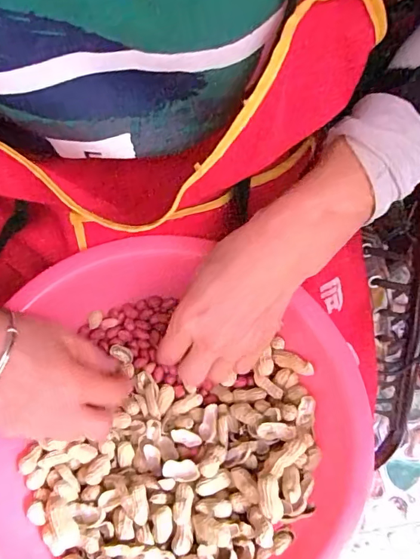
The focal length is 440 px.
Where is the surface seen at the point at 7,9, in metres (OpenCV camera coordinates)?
(-0.077, -0.100, 0.174)

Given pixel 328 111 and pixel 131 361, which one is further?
pixel 131 361

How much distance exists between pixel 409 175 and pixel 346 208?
43mm

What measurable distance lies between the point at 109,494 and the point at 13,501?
6.4cm

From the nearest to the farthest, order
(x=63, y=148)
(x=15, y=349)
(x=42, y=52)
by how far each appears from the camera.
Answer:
1. (x=42, y=52)
2. (x=63, y=148)
3. (x=15, y=349)

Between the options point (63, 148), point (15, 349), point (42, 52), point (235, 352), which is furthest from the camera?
point (235, 352)

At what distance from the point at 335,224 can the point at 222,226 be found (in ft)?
0.308

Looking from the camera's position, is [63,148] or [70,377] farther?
[70,377]

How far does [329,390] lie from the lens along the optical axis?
301 mm

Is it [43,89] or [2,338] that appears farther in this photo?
[2,338]

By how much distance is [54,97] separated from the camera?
19.9cm

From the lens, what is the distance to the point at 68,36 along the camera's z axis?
185 mm

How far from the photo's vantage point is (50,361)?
25.8 cm

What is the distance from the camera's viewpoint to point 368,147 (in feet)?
0.870

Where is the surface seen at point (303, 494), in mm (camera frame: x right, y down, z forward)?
(62, 144, 278)

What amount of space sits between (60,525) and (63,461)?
48 mm

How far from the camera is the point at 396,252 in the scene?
0.491 meters

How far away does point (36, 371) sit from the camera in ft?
0.820

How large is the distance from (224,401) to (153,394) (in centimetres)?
5.7

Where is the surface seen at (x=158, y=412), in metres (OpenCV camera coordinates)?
(-0.042, 0.107, 0.334)

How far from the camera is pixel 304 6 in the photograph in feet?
0.616

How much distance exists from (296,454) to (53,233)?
24.2 cm

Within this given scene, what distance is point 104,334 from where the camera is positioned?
13.73 inches
